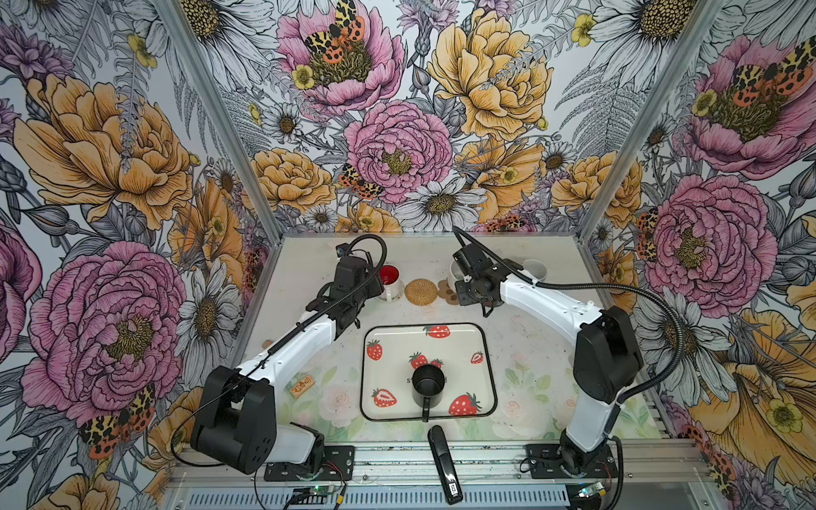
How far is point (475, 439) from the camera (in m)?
0.789
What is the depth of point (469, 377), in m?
0.882
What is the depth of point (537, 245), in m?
1.235
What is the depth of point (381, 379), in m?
0.871
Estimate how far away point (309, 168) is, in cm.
107.1
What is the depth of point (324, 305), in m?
0.628
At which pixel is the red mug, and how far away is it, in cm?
(392, 283), 99.2 cm
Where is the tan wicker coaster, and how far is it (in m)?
(421, 292), 1.070 m
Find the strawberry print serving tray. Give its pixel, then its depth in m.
(391, 353), 0.931 m
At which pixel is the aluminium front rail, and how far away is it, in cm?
(373, 462), 76.6 cm
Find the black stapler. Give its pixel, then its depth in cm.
(443, 457), 71.6 cm
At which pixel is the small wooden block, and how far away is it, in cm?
(301, 382), 86.3 cm
